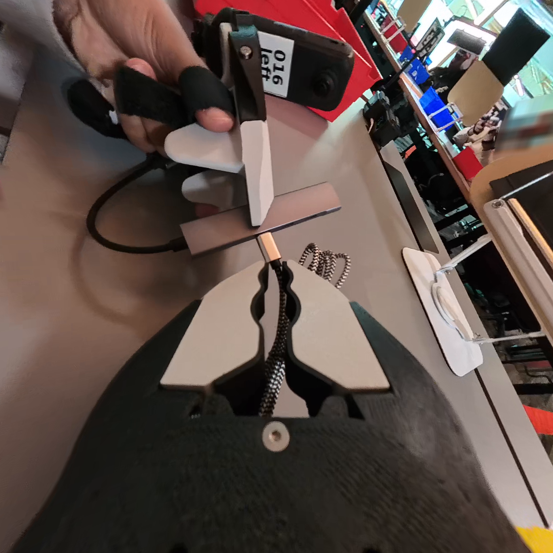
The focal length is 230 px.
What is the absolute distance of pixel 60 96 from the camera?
0.168 m

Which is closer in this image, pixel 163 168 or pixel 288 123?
pixel 163 168

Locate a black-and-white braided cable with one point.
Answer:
(276, 344)

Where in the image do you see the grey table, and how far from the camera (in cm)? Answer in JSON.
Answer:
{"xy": [60, 299], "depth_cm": 12.5}

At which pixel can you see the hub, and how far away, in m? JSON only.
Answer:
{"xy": [308, 200], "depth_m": 0.151}

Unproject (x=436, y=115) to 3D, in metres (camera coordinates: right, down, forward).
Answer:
(1.220, -1.229, 1.766)

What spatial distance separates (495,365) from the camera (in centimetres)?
47.3

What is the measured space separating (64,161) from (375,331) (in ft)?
0.695

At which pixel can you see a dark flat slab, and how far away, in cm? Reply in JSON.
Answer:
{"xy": [409, 203], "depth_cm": 57.6}

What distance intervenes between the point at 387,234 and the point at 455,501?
1.416 ft

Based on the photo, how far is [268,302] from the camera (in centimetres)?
20.6

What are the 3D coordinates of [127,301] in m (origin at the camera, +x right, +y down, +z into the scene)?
(-0.092, 0.016, 0.143)

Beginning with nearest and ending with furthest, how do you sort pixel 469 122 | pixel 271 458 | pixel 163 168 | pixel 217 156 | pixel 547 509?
pixel 271 458
pixel 217 156
pixel 163 168
pixel 547 509
pixel 469 122

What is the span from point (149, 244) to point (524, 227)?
432 mm

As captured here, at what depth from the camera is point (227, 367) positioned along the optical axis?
69mm

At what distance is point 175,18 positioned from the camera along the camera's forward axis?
137 millimetres

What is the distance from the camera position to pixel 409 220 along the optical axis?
52.2cm

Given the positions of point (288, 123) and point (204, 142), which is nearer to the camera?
point (204, 142)

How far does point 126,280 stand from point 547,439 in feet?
14.490

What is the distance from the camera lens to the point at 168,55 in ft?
0.441

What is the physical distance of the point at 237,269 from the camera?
200 millimetres

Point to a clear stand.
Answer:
(443, 314)
